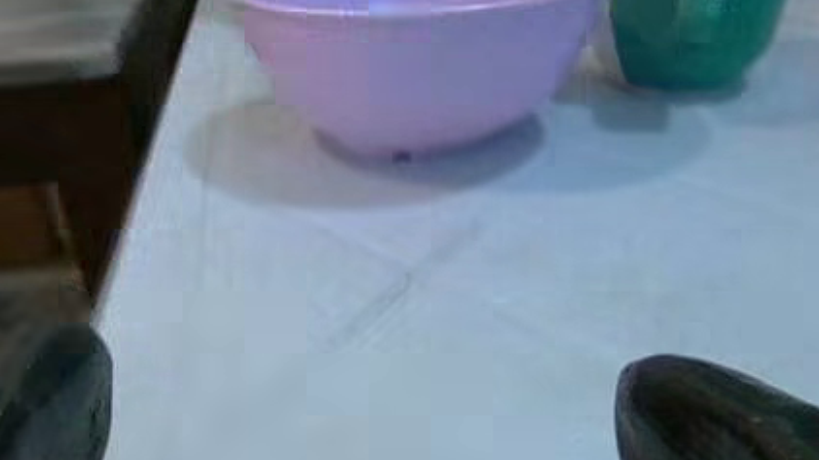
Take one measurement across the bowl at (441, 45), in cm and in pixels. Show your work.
True size: about 11.7 cm
Edges: (257, 57), (586, 37)
Size in pixels = sqrt((586 - 257)^2 + (57 - 37)^2) = 330 px
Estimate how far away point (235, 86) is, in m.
0.40
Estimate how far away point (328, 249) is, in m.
0.26
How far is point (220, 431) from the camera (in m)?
0.19
